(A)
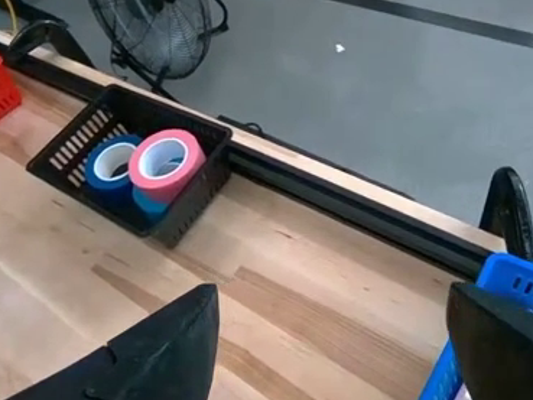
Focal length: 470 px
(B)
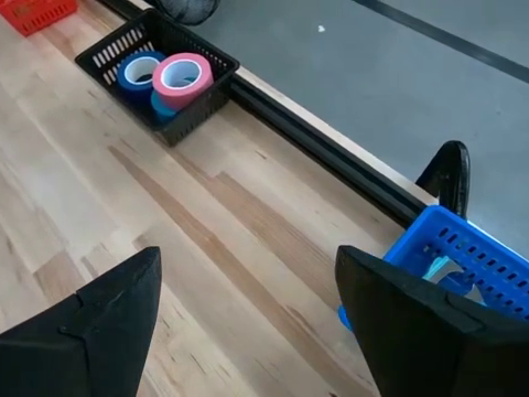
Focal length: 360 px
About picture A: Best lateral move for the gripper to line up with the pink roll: left.
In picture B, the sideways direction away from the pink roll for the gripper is right.
